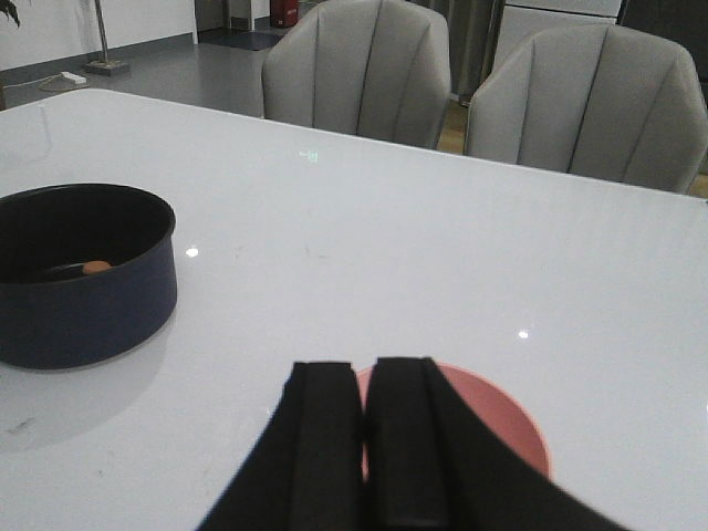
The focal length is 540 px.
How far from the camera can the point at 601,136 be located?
1214 mm

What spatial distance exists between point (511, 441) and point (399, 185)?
1.590ft

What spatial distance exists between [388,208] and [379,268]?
150 millimetres

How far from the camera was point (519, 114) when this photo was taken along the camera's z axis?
123.3cm

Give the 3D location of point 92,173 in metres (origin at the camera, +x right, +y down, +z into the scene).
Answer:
(-0.354, -0.109, 0.752)

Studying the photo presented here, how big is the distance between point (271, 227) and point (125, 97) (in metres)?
0.590

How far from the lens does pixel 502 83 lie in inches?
47.43

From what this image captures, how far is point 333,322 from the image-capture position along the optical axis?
1.632 ft

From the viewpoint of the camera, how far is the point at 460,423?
9.2cm

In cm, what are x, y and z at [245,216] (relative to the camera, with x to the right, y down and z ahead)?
(-13.0, -4.5, 66.5)

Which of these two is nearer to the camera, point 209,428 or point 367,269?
point 209,428

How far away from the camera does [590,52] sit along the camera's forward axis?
1.207m

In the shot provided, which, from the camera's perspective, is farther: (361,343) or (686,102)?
(686,102)

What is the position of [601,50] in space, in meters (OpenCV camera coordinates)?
(0.548, -0.444, 1.205)

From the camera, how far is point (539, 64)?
3.990 ft

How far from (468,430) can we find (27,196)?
0.504 meters

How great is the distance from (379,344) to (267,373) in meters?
0.102

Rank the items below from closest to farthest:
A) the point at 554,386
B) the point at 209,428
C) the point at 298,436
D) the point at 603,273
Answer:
the point at 298,436 < the point at 209,428 < the point at 554,386 < the point at 603,273

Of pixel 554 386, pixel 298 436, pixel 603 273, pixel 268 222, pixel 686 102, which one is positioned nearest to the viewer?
pixel 298 436

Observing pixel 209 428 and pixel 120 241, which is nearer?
pixel 209 428

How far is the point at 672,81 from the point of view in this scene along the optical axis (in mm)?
1115

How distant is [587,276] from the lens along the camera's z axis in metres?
0.594

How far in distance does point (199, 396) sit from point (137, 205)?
0.666ft
